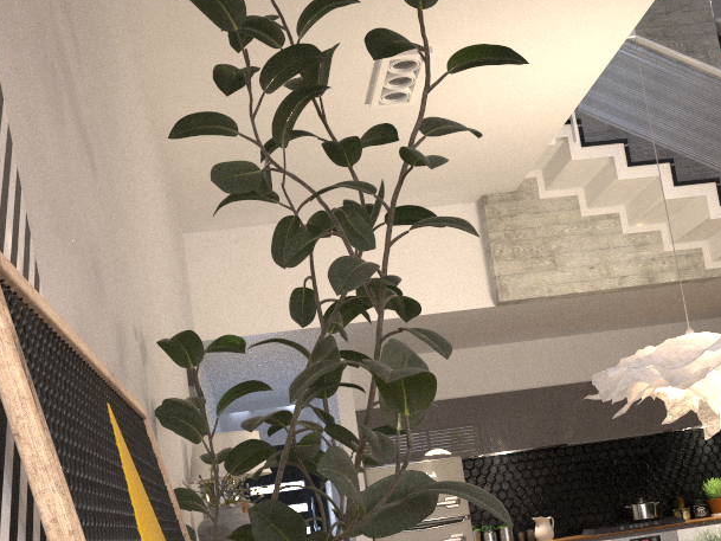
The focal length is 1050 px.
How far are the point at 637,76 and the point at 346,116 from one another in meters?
2.34

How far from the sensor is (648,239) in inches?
313

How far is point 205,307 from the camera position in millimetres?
7700

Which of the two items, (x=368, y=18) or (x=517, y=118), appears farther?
(x=517, y=118)

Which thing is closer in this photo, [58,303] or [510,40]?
[58,303]

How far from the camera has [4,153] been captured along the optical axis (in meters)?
1.44

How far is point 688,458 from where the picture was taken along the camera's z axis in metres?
9.66

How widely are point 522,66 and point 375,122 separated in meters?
0.94

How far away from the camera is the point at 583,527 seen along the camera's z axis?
941 centimetres

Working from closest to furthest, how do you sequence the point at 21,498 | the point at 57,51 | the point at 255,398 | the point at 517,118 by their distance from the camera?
the point at 21,498 < the point at 57,51 < the point at 517,118 < the point at 255,398

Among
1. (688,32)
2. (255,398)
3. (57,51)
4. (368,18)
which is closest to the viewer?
(57,51)

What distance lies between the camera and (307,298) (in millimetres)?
3050

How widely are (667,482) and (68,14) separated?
8.25m

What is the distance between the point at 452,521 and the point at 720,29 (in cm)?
460

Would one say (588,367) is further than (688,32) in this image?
Yes

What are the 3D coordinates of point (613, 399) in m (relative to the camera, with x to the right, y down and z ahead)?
(1.38, 0.70, 5.68)

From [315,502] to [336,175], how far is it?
604cm

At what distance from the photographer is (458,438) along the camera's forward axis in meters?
9.17

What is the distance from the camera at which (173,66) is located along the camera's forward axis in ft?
17.0

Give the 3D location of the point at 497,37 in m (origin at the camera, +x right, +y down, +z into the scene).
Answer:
(0.68, -1.15, 5.37)

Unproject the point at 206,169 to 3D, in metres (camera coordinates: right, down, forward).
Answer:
(-0.96, -0.62, 6.60)

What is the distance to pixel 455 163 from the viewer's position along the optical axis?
7.16 metres

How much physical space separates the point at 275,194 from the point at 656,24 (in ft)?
20.3
